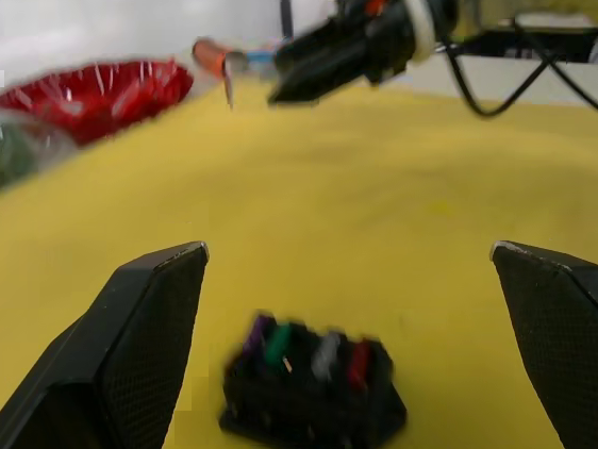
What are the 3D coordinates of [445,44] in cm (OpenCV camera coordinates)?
(9.7, -12.0, 27.7)

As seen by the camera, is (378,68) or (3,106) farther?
(3,106)

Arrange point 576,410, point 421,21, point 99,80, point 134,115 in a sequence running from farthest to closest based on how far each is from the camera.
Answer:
point 99,80
point 134,115
point 421,21
point 576,410

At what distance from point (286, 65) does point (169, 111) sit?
0.266 metres

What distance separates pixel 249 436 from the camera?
17.0cm

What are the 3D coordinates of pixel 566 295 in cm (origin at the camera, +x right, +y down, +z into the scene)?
(4.7, 1.2, 7.3)

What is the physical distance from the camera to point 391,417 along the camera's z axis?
0.168 m

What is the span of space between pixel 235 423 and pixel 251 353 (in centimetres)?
2.9

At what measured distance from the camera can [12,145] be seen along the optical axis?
0.396 metres

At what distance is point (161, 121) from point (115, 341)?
1.528 ft

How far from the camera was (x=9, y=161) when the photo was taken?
39.1cm

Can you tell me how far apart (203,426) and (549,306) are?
148 mm

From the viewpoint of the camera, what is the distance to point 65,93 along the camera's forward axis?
0.579m

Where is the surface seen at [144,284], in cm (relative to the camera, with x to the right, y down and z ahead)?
(-2.6, 1.0, 7.1)

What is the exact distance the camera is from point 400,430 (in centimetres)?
16.7

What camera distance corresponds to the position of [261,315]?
18.7 centimetres

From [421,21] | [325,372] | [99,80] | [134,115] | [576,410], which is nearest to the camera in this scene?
[576,410]

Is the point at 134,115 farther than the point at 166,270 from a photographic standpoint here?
Yes

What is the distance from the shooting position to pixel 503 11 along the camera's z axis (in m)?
0.266

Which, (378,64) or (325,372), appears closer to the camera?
(325,372)

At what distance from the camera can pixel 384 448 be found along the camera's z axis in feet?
0.534

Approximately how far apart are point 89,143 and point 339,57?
31.2cm

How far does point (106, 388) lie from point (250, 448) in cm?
12.9
